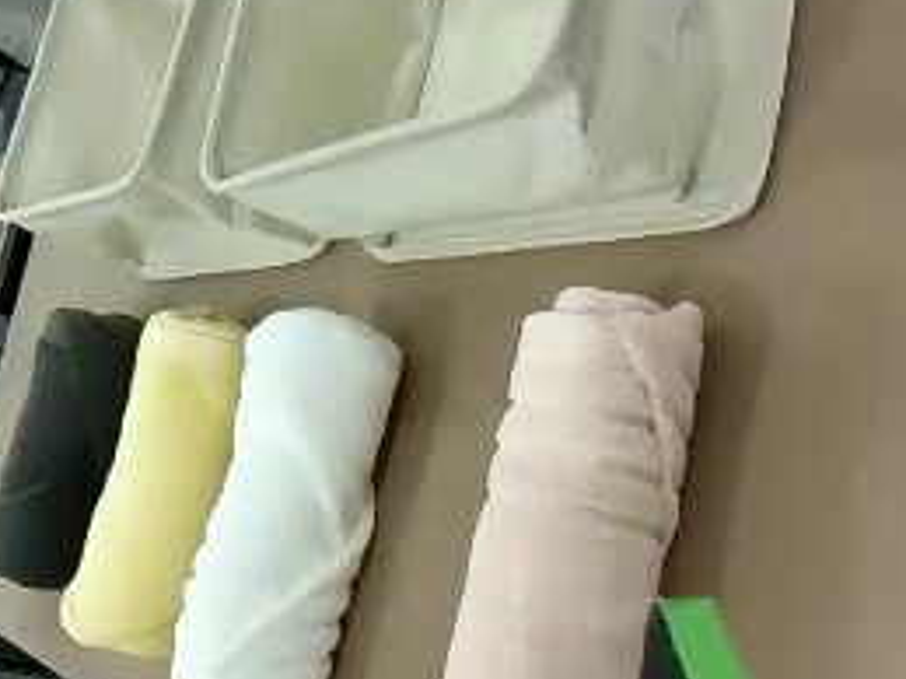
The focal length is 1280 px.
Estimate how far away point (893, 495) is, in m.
0.41
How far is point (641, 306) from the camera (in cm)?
48.1
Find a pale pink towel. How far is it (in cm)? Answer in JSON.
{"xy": [592, 453], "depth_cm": 46.0}
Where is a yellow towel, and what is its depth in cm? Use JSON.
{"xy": [124, 600], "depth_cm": 74.7}
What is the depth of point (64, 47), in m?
0.95
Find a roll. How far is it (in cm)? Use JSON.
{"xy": [295, 512], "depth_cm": 61.5}
